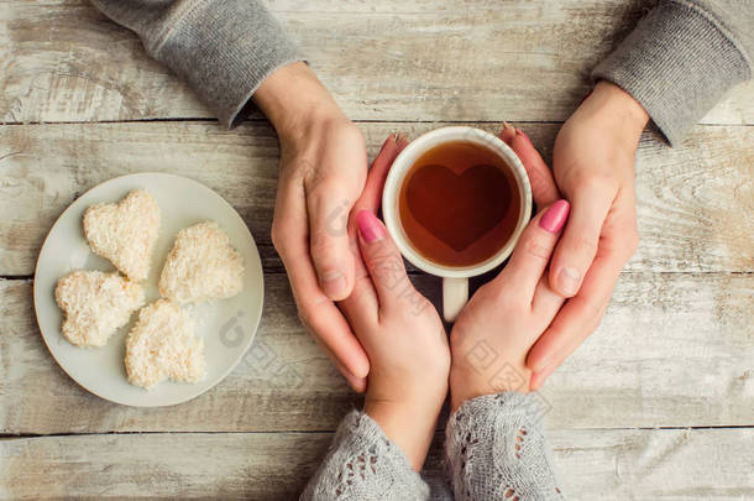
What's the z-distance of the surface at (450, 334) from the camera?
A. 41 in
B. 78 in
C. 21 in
C.
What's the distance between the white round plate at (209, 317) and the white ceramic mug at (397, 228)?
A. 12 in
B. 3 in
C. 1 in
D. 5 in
D.
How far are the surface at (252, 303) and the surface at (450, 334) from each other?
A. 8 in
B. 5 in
B.
